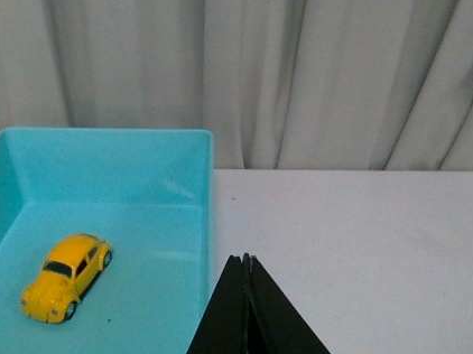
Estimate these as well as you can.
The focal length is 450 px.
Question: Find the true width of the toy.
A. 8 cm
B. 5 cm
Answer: B.

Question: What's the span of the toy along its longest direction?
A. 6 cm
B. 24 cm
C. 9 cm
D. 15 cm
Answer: C.

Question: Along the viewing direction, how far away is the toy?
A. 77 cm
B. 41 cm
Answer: B.

